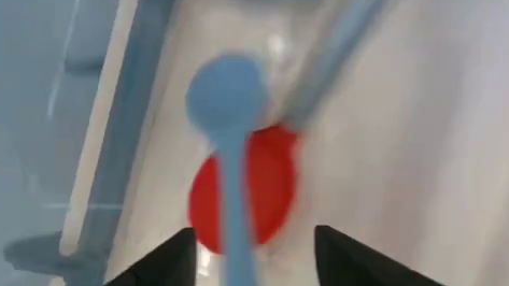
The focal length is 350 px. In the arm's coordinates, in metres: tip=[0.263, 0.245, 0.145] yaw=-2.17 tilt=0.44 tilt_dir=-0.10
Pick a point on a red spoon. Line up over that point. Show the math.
Red spoon: at (259, 190)
Spot straight below the gripper: (286, 217)
Error right in the picture ≈ -0.017 m
Error up in the picture ≈ 0.018 m
Picture right, in the arm's axes = (cos(yaw), sin(yaw)) = (cos(-2.17), sin(-2.17)) = (-0.564, -0.826)
Picture up, in the arm's axes = (-sin(yaw), cos(yaw)) = (0.826, -0.564)
Move = error right × picture right + error up × picture up = -0.017 × (-0.564, -0.826) + 0.018 × (0.826, -0.564) = (0.024, 0.004) m
New position = tip + move = (0.263, 0.245) + (0.024, 0.004) = (0.287, 0.249) m
Distance to move = √(0.024² + 0.004²) = 0.024 m
Lined up before the move (within 0.02 m)? 0.024 ≥ 0.02, so no
